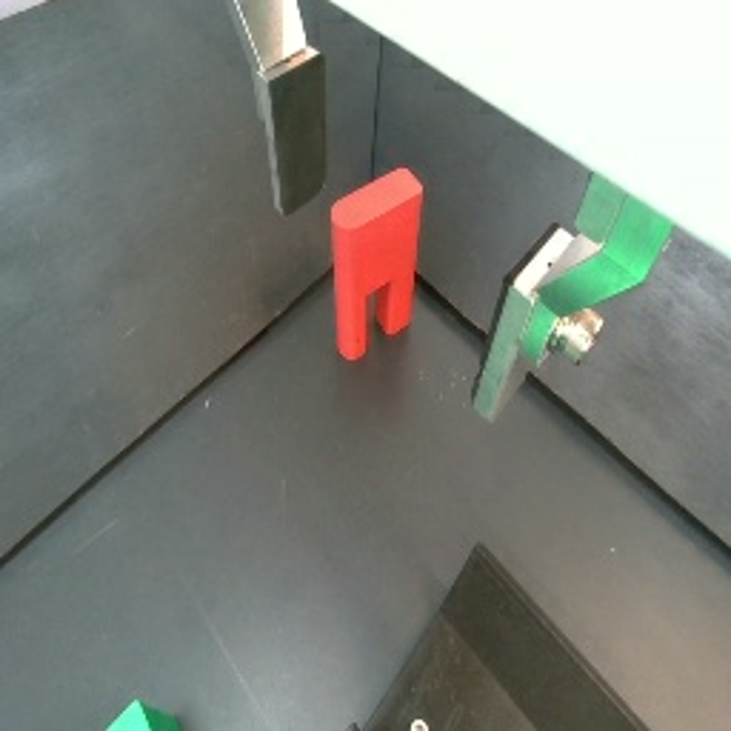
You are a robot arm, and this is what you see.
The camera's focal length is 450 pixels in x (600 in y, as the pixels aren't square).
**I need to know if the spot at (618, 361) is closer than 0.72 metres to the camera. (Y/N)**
Y

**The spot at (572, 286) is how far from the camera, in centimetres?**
It's roughly 10.0 centimetres from the lens.

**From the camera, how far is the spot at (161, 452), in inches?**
It's 12.6 inches away.

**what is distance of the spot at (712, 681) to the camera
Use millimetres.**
It's roughly 252 millimetres from the lens.

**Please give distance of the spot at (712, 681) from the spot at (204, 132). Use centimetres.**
approx 41.9 centimetres

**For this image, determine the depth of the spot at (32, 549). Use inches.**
Close to 11.4 inches.

